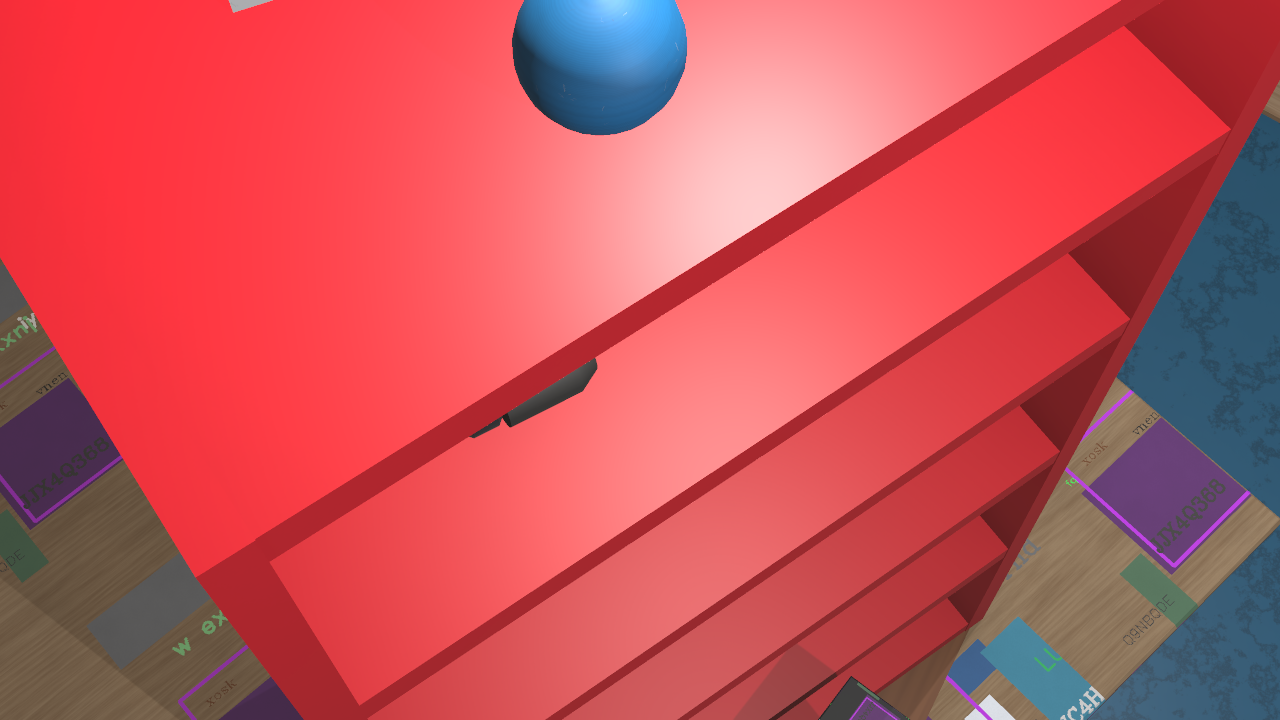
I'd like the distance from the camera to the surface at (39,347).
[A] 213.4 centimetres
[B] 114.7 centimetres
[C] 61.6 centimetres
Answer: [B]
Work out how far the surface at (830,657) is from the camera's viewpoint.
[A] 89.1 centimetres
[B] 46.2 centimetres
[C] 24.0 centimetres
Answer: [A]
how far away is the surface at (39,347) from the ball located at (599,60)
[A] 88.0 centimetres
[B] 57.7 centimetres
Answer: [A]
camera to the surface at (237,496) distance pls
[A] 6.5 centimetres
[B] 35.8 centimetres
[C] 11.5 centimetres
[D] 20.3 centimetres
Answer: [B]
